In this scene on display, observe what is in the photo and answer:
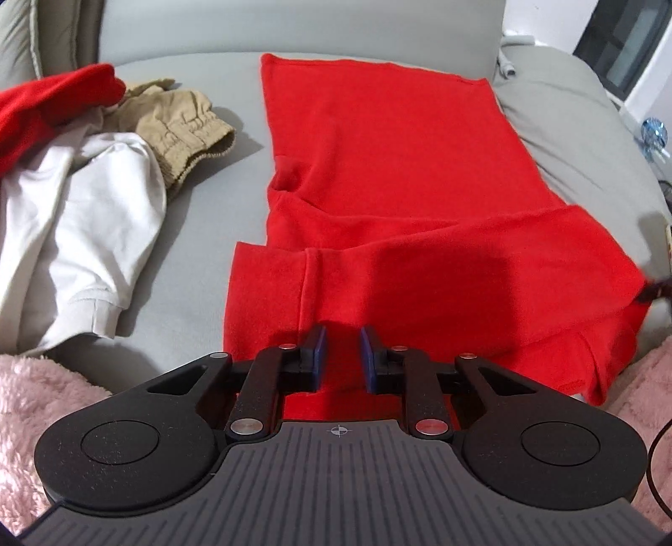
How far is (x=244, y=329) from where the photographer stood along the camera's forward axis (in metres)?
0.147

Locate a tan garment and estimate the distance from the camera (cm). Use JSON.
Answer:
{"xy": [185, 126], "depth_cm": 24.1}

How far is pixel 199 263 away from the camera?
0.199m

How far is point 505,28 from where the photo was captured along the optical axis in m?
0.579

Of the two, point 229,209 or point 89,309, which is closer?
point 89,309

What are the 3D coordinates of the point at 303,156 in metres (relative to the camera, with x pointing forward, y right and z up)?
(0.285, -0.037, 0.108)

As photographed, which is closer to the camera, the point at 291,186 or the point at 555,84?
the point at 291,186

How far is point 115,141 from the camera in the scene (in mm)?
200

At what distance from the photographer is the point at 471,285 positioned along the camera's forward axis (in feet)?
0.625

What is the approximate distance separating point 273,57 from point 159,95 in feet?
0.770

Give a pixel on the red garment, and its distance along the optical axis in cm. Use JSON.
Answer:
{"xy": [391, 177], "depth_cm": 28.9}

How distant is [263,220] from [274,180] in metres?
0.032

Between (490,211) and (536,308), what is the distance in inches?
5.06

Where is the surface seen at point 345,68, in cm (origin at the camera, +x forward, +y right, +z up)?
(42.7, 0.4, 32.0)

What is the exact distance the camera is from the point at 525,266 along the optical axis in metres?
0.210

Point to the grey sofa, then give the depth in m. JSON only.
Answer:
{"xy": [189, 202], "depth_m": 0.233}

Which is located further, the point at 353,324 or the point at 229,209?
the point at 229,209

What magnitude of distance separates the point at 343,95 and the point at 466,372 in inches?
15.43

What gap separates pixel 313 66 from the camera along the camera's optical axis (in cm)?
42.1

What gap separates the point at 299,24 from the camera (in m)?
0.456

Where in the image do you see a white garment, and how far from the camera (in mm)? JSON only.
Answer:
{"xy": [88, 202], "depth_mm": 161}
